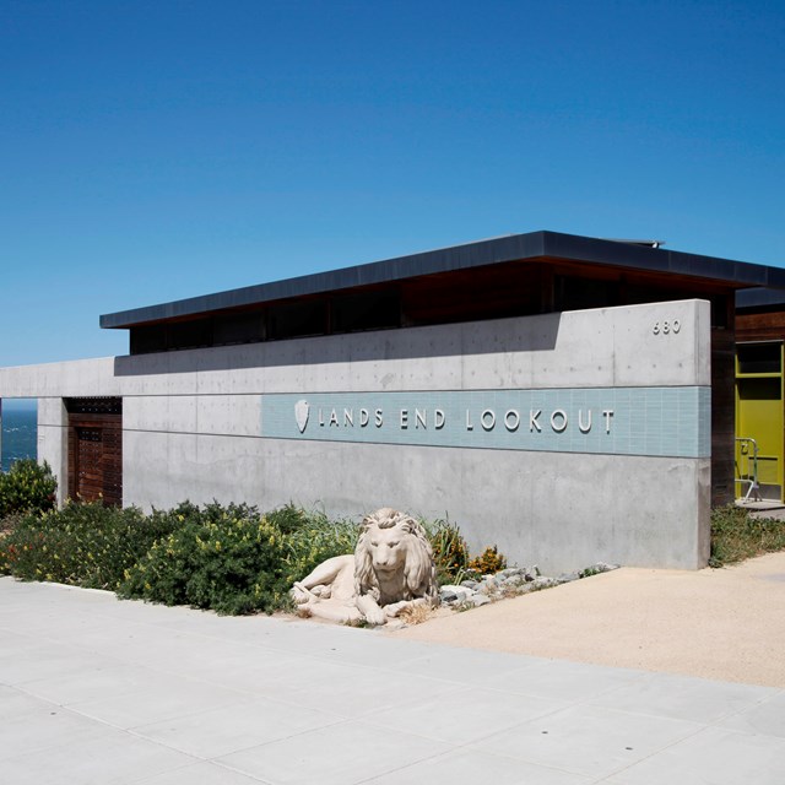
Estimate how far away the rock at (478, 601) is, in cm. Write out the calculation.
Opposite edges: (469, 603), (489, 597)
Actual size ≈ 24.9 cm
Size in pixels = √((489 - 469)² + (603 - 597)²) = 21 px
Focal length ≈ 950 px
Depth = focal length · actual size / size in pixels = 950 · 24.9 / 21 = 1126.4 cm
